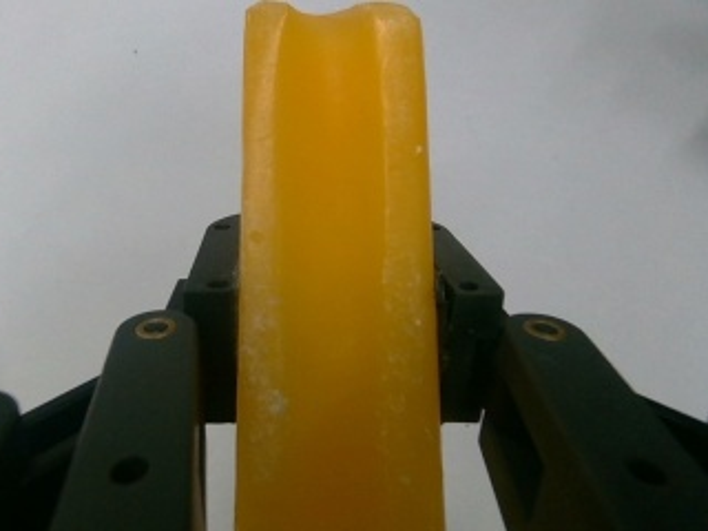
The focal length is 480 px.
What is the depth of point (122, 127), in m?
0.241
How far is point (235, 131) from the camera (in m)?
0.240
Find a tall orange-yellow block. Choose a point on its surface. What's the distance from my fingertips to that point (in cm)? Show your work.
Where the fingertips would meet: at (313, 245), depth ≈ 10.8 cm
Tall orange-yellow block: at (339, 461), depth ≈ 7.4 cm
Ahead = object depth - fingertip depth = 7.4 - 10.8 = -3.4 cm
Right of the fingertips ≈ 0.3 cm
Down from the fingertips ≈ 3.5 cm
Distance = √(ahead² + right² + down²) = √((-3.4)² + 0.3² + 3.5²) = 4.9 cm
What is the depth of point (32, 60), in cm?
25.2
